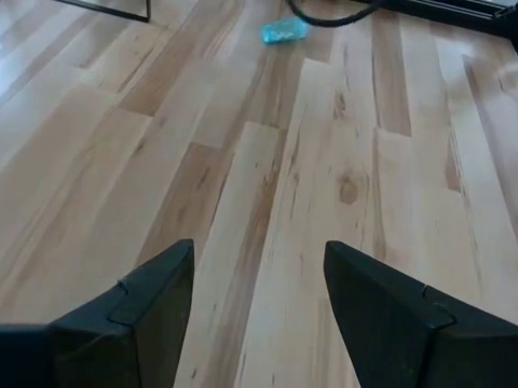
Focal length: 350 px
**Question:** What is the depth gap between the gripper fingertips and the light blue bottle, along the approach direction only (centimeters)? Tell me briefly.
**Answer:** Approx. 40.6 cm.

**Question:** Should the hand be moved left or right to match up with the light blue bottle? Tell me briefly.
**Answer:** Right, no doubt.

